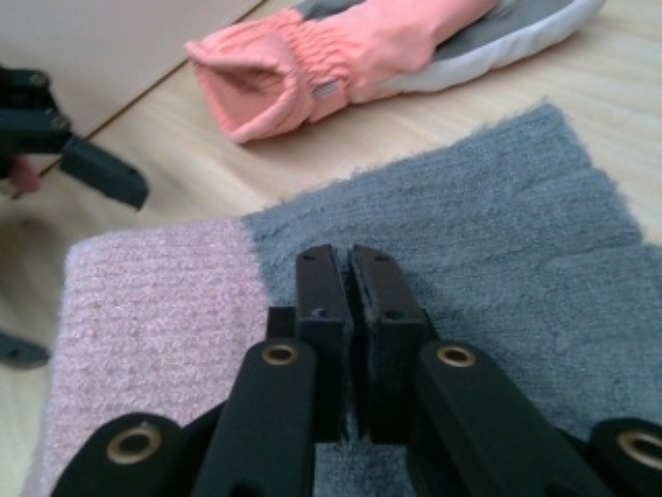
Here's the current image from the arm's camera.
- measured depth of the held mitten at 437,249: 124 millimetres
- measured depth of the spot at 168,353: 92 millimetres
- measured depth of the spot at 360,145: 236 millimetres
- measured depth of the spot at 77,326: 91 millimetres
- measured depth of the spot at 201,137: 263 millimetres
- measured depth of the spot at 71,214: 250 millimetres
